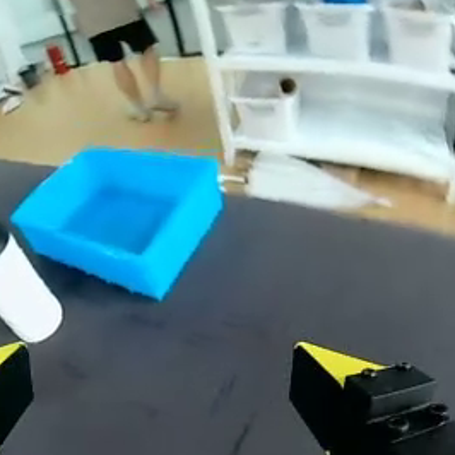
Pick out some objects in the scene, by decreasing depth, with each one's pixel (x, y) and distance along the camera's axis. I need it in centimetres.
1. white plastic basket: [274, 115], 150.4 cm
2. white plastic basket: [255, 28], 130.0 cm
3. white plastic basket: [337, 31], 108.6 cm
4. blue plastic bin: [129, 219], 49.3 cm

